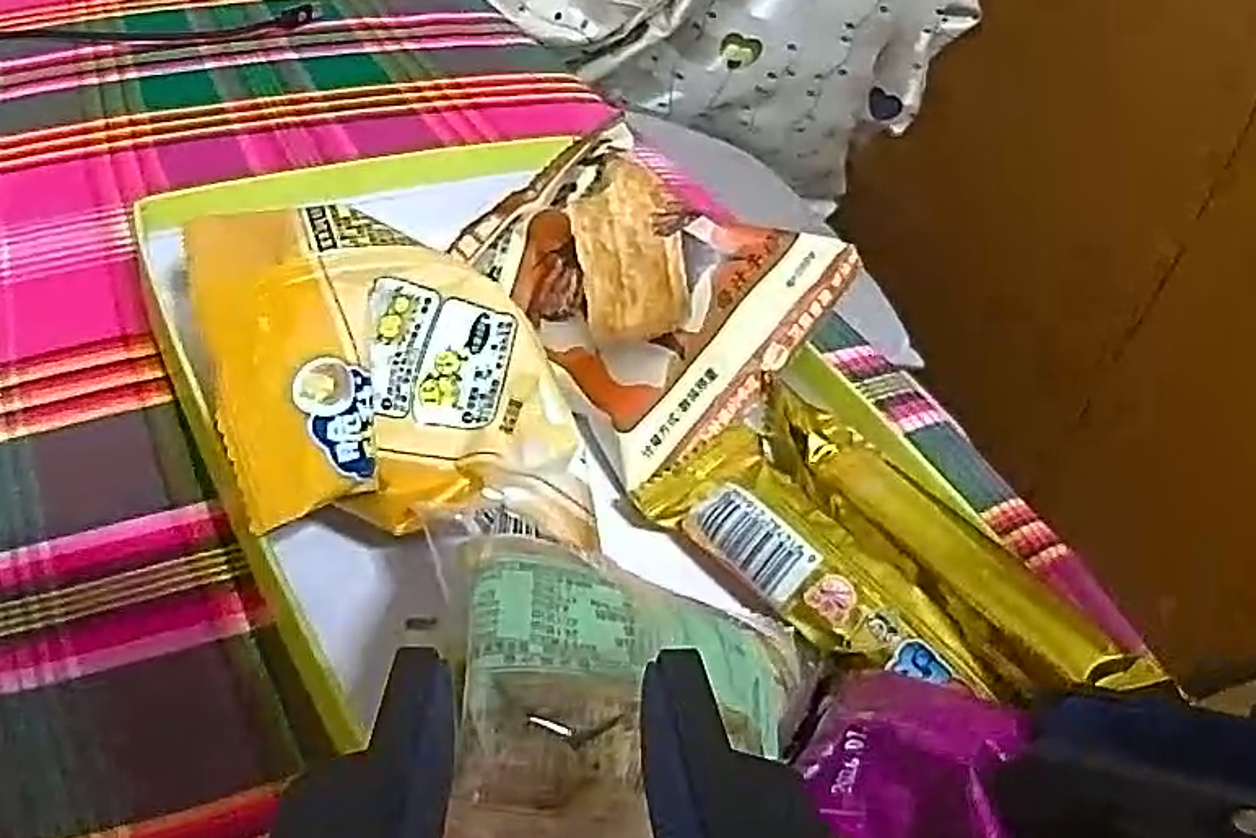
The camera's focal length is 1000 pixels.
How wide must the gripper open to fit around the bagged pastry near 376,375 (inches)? 2.7 inches
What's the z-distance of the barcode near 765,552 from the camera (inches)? 8.9 inches
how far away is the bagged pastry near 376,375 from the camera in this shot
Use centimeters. 19.9 centimeters
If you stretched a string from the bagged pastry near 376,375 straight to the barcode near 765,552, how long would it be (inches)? 3.8 inches
